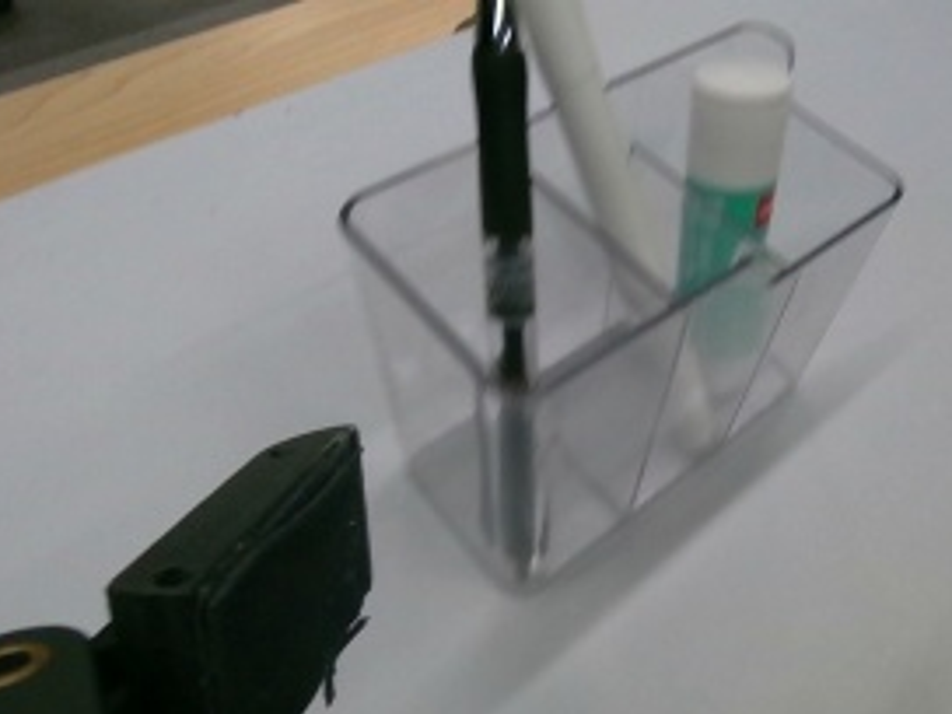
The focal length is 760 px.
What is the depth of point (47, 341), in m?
0.249
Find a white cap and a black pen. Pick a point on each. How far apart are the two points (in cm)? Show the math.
White cap: at (740, 85), depth: about 20.3 cm
Black pen: at (498, 40), depth: about 15.1 cm
Gap across the image: about 6.0 cm
Depth gap = 20.3 - 15.1 = 5.2 cm
Total distance = sqrt(gap across the image^2 + depth gap^2) = sqrt(6.0^2 + 5.2^2) = 7.9 cm
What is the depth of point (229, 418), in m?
0.240
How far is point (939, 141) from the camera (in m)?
0.350
